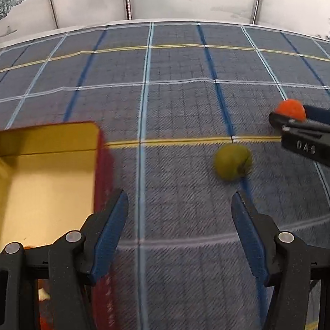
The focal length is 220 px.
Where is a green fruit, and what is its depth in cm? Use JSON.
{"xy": [233, 162], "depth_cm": 19.4}
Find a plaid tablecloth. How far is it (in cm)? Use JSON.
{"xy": [178, 95], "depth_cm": 29.1}
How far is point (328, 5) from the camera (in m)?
0.583
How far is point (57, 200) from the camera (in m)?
0.192
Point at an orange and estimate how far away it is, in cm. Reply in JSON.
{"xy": [290, 108], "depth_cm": 24.0}
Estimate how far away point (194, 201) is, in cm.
19.9
